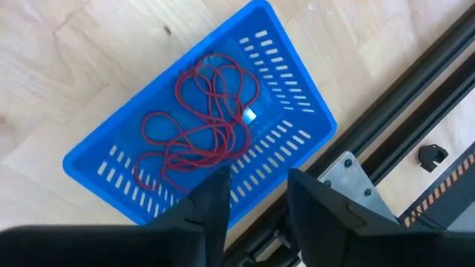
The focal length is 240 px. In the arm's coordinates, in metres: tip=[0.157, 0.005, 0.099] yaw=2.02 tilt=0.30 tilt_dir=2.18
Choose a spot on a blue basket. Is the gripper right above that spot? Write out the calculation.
Blue basket: at (201, 149)
Where the gripper would land: (214, 119)
Offset right in the picture ≈ -0.012 m
Offset up in the picture ≈ -0.027 m
Picture right, in the arm's axes = (cos(yaw), sin(yaw)) = (cos(2.02), sin(2.02)) = (-0.434, 0.901)
Picture up, in the arm's axes = (-sin(yaw), cos(yaw)) = (-0.901, -0.434)
Move = offset right · picture right + offset up · picture up = -0.012 · (-0.434, 0.901) + (-0.027) · (-0.901, -0.434) = (0.030, 0.001) m
Target = tip + move = (0.157, 0.005) + (0.030, 0.001) = (0.187, 0.006) m
Length of the move = √(0.030² + 0.001²) = 0.030 m
Lined up (within 0.02 m)? 0.030 ≥ 0.02, so no
